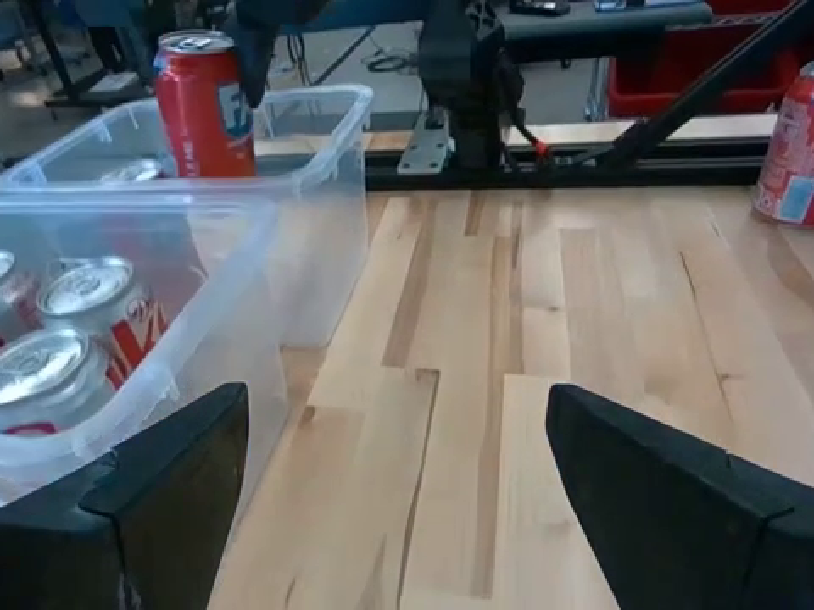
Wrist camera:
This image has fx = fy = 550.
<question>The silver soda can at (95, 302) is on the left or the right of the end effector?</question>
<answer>left</answer>
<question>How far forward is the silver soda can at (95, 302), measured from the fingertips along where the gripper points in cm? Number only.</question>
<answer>17.9</answer>
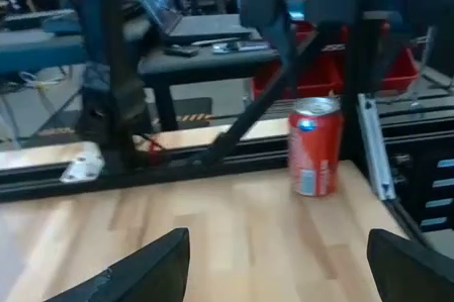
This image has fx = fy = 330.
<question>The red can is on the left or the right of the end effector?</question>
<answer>right</answer>
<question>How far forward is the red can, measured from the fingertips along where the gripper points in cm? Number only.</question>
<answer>28.7</answer>
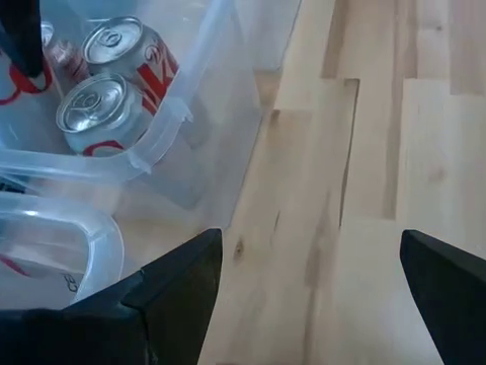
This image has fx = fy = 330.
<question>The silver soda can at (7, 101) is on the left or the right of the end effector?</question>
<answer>left</answer>
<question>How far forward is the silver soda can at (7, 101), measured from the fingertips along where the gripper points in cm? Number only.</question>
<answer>14.2</answer>
